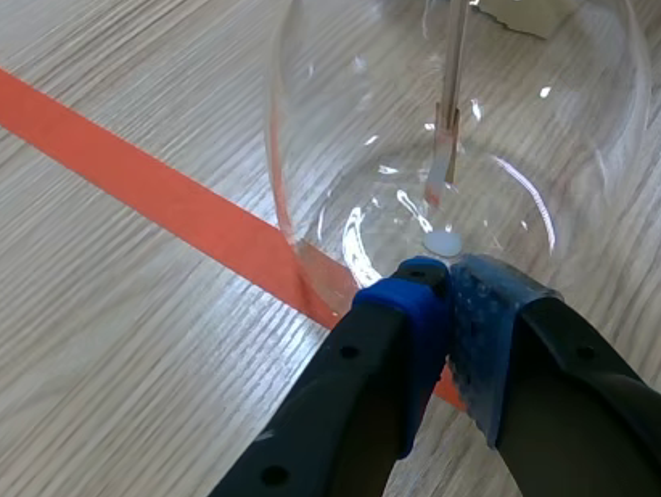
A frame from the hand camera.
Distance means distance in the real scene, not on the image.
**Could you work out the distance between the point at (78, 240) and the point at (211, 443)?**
Approx. 83 mm.

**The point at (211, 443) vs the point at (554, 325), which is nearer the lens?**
The point at (554, 325).

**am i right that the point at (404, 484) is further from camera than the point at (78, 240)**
No.

